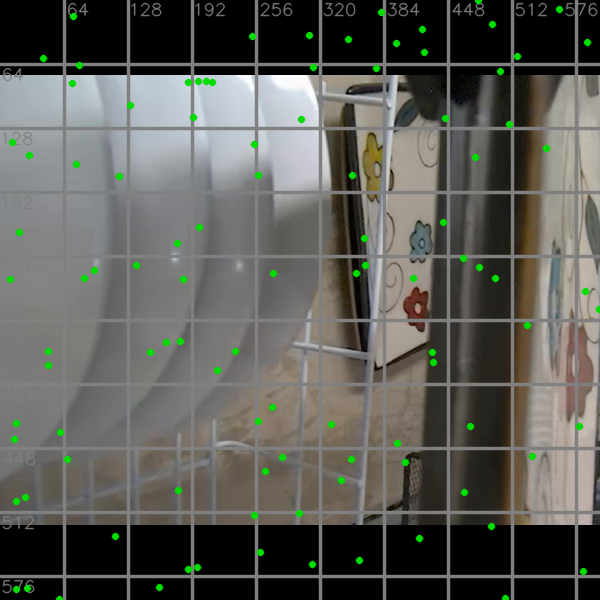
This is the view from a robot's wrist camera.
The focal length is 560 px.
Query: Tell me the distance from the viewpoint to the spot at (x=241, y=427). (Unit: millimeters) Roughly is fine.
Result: The depth is 472 mm.
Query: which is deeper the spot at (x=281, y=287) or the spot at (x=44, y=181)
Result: The spot at (x=281, y=287) is deeper.
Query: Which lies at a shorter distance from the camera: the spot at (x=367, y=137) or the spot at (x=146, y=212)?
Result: The spot at (x=146, y=212) is closer to the camera.
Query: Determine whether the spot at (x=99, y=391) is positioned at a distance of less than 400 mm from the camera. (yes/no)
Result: Yes
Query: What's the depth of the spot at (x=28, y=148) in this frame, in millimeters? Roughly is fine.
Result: It's roughly 180 mm from the lens.
